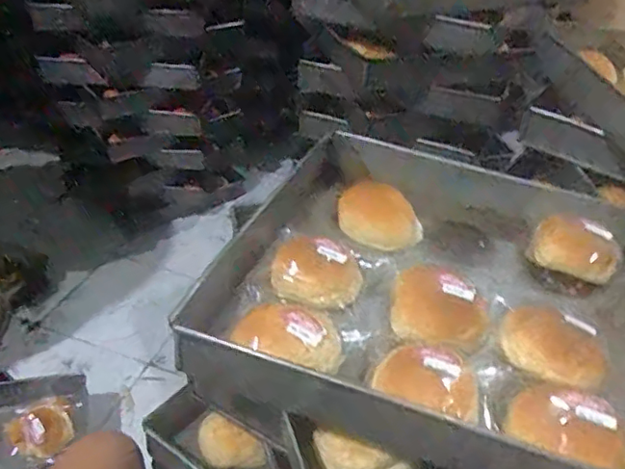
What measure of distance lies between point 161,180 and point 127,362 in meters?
0.490

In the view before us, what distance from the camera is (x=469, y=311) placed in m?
0.548

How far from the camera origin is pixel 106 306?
1.327 m

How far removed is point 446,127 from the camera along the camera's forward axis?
3.771 ft

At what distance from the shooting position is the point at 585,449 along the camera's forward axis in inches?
16.91

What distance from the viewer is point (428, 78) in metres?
1.090

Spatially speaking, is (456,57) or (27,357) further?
(27,357)

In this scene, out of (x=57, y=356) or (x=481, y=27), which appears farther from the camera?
(x=57, y=356)

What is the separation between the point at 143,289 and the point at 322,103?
1.973ft

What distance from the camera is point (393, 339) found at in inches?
21.16

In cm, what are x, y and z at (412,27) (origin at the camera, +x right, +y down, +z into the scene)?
(17.2, -35.4, 103.9)

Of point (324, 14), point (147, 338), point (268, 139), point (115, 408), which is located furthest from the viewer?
point (268, 139)

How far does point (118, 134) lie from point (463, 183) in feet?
2.903

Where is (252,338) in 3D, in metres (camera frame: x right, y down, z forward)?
(-0.050, 0.088, 0.481)

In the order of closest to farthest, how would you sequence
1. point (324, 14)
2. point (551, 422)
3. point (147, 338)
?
point (551, 422)
point (324, 14)
point (147, 338)

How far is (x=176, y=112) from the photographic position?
4.631 ft

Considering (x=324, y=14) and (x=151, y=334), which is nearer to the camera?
(x=324, y=14)

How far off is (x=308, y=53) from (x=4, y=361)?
88.5 centimetres

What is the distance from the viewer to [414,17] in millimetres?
1029

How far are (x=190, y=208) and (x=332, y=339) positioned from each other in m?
1.128

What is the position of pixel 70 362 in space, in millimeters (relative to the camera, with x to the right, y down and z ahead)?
(-507, 269, 1196)

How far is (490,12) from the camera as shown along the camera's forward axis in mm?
1055

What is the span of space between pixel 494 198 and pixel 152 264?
0.987 metres
